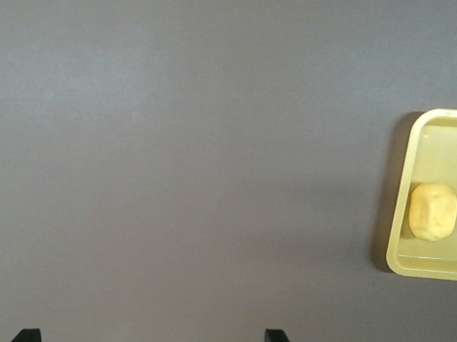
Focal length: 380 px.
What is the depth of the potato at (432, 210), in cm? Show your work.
Physical size ≈ 8.9 cm
Edge pixels: (432, 182), (432, 241)
Size in the image = 241 - 182 = 59 px
Distance from the camera = focal length * physical size / size in the image = 380 * 8.9 / 59 = 57.3 cm
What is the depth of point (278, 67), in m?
0.572
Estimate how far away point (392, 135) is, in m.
0.584
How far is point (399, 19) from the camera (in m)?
0.545
